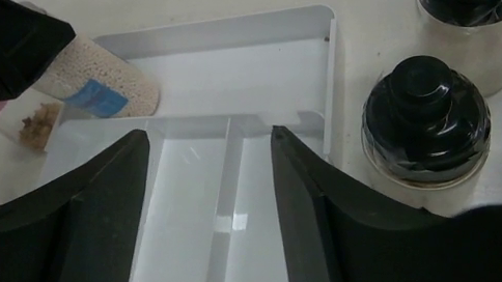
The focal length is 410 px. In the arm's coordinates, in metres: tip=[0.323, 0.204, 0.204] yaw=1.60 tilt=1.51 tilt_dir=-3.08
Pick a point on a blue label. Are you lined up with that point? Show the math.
Blue label: pixel (94, 96)
Spot straight below the gripper: (321, 252)
Offset right in the picture ≈ -0.162 m
Offset up in the picture ≈ 0.130 m
Picture right, in the arm's axes = (cos(yaw), sin(yaw)) = (cos(1.60), sin(1.60)) = (-0.029, 1.000)
Picture up, in the arm's axes = (-sin(yaw), cos(yaw)) = (-1.000, -0.029)
Move = offset right × picture right + offset up × picture up = -0.162 × (-0.029, 1.000) + 0.130 × (-1.000, -0.029) = (-0.125, -0.166) m
New position = tip + move = (0.323, 0.204) + (-0.125, -0.166) = (0.198, 0.038) m
Distance to move = √((-0.125)² + (-0.166)²) = 0.208 m
Lined up (within 0.02 m)? 0.208 ≥ 0.02, so no
